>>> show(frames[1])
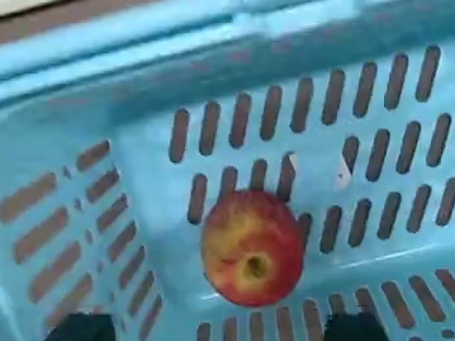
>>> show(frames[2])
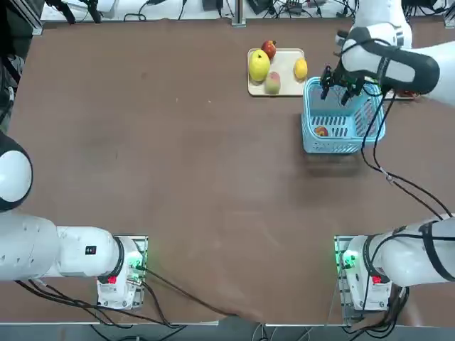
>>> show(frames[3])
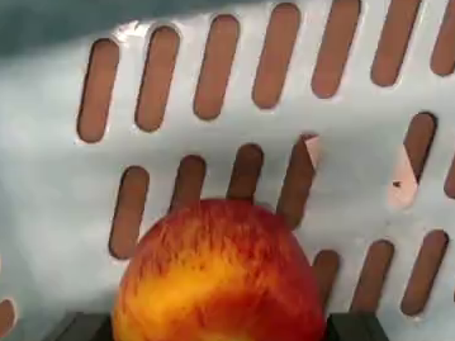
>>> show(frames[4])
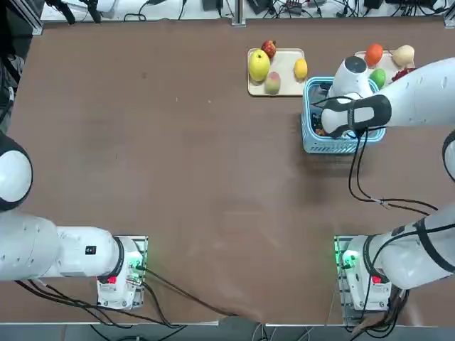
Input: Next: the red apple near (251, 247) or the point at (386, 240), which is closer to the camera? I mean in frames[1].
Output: The red apple near (251, 247)
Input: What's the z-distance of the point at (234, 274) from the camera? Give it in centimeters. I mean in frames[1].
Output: 30.5 cm
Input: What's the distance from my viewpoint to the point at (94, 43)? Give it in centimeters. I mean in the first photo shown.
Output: 15.7 cm
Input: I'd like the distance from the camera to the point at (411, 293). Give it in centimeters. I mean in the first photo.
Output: 32.2 cm
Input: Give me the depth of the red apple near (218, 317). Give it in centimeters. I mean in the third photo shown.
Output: 12.6 cm
